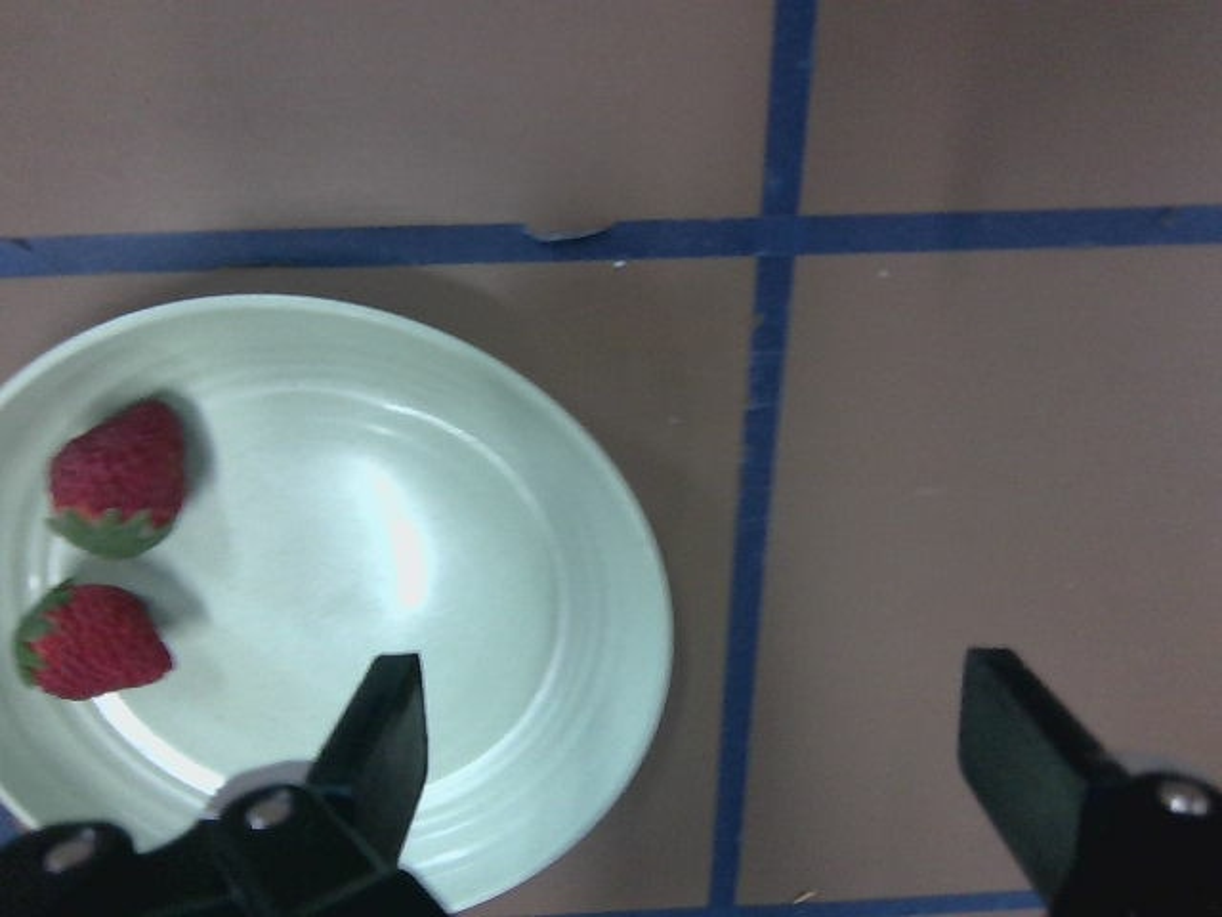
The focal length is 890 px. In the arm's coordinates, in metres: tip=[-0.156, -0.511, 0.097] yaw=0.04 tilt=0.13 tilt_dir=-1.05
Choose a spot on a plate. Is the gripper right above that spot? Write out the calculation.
Plate: pixel (396, 497)
Spot straight below the gripper: (652, 481)
Error right in the picture ~ -0.071 m
Error up in the picture ~ 0.001 m
Picture right, in the arm's axes = (cos(yaw), sin(yaw)) = (cos(0.04), sin(0.04)) = (0.999, 0.040)
Picture up, in the arm's axes = (-sin(yaw), cos(yaw)) = (-0.040, 0.999)
Move = error right * picture right + error up * picture up = -0.071 * (0.999, 0.040) + 0.001 * (-0.040, 0.999) = (-0.071, -0.002) m
New position = tip + move = (-0.156, -0.511) + (-0.071, -0.002) = (-0.227, -0.513) m
Distance to move = sqrt((-0.071)**2 + (-0.002)**2) = 0.071 m
Lined up (within 0.02 m)? 0.071 >= 0.02, so no
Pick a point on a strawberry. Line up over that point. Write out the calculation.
Strawberry: pixel (86, 640)
Spot straight below the gripper: (652, 481)
Error right in the picture ~ -0.159 m
Error up in the picture ~ -0.036 m
Picture right, in the arm's axes = (cos(yaw), sin(yaw)) = (cos(0.04), sin(0.04)) = (0.999, 0.040)
Picture up, in the arm's axes = (-sin(yaw), cos(yaw)) = (-0.040, 0.999)
Move = error right * picture right + error up * picture up = -0.159 * (0.999, 0.040) + (-0.036) * (-0.040, 0.999) = (-0.157, -0.042) m
New position = tip + move = (-0.156, -0.511) + (-0.157, -0.042) = (-0.313, -0.553) m
Distance to move = sqrt((-0.157)**2 + (-0.042)**2) = 0.163 m
Lined up before the move (within 0.02 m)? 0.163 >= 0.02, so no
